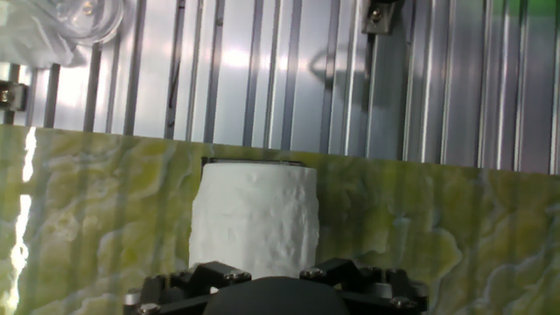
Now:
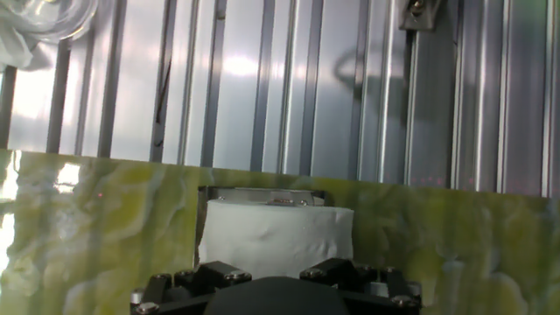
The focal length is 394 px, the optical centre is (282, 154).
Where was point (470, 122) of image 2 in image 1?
[418, 108]
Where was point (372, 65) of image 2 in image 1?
[340, 62]
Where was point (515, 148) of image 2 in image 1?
[455, 129]
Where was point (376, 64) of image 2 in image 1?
[343, 61]
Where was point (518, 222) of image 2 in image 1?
[455, 188]
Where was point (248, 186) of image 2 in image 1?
[241, 158]
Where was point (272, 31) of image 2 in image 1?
[260, 35]
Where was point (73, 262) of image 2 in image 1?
[105, 216]
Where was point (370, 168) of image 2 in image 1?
[337, 144]
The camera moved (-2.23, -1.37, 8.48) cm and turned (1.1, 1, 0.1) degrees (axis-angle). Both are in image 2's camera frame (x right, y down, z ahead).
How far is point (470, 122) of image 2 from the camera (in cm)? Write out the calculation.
In image 1: (418, 108)
Lens distortion: small
Corrected for the turn = (418, 108) rotated by (-1.1, -1, -0.1) degrees = (410, 116)
Shift in x = 410 − 470 = -60 px
Pixels from centre = 410 − 282 = 128 px
Depth = (focal length × move right − pixels from centre × move ahead) / shift = (394 × (-2.23) − 128 × 8.48) / (-60) = (-878.62 − 1085.44) / (-60) = -1964.06 / (-60) = 32.7 cm
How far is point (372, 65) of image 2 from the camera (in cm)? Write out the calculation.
In image 1: (340, 62)
Lens distortion: small
Corrected for the turn = (340, 62) rotated by (-1.1, -1, -0.1) degrees = (333, 70)
Shift in x = 333 − 372 = -39 px
Pixels from centre = 333 − 282 = 51 px
Depth = (focal length × move right − pixels from centre × move ahead) / shift = (394 × (-2.23) − 51 × 8.48) / (-39) = (-878.62 − 432.48) / (-39) = -1311.1 / (-39) = 33.6 cm
